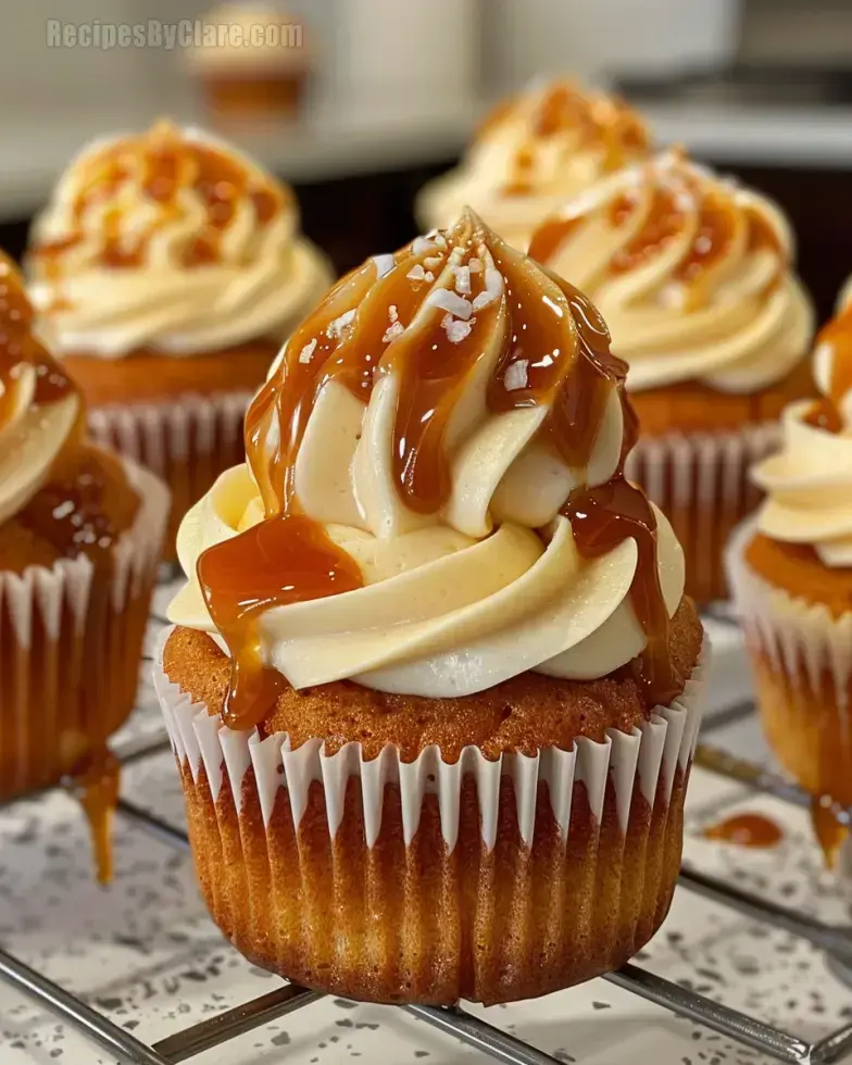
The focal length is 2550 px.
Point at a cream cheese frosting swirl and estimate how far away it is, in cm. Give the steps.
Location: (435, 488)
Opposite edges: (226, 718), (604, 345)
Size in the image = sqrt((604 - 226)^2 + (718 - 345)^2) = 531 px
True size: about 6.4 cm
Distance = focal length * true size / size in the image = 2550 * 6.4 / 531 = 30.7 cm
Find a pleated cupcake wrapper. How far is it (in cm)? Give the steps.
Location: (437, 773)
Opposite edges: (180, 764), (685, 773)
Size in the image = sqrt((685 - 180)^2 + (773 - 764)^2) = 505 px
True size: about 6.1 cm
Distance = focal length * true size / size in the image = 2550 * 6.1 / 505 = 30.8 cm
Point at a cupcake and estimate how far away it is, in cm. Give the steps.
Location: (437, 648)
Opposite edges: (431, 1001), (442, 235)
Size in the image = sqrt((442 - 431)^2 + (1001 - 235)^2) = 766 px
True size: about 9.3 cm
Distance = focal length * true size / size in the image = 2550 * 9.3 / 766 = 31.0 cm
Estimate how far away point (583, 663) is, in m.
0.305
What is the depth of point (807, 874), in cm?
38.9
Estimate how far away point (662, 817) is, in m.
0.318
